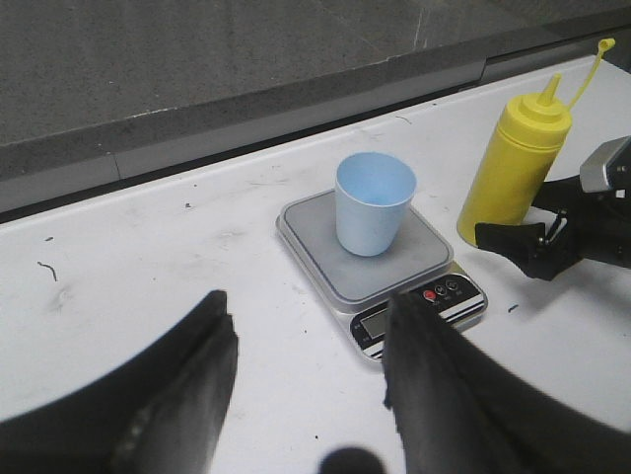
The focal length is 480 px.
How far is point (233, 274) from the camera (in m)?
0.50
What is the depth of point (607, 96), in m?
0.79
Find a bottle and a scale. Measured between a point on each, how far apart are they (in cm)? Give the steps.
Bottle: at (514, 168), depth: about 46.3 cm
Scale: at (385, 286), depth: about 45.6 cm
Difference across the image: about 16.6 cm
Depth difference = 46.3 - 45.6 = 0.7 cm
Straight-line distance = sqrt(difference across the image^2 + depth difference^2) = sqrt(16.6^2 + 0.7^2) = 16.6 cm
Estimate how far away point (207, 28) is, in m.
0.68
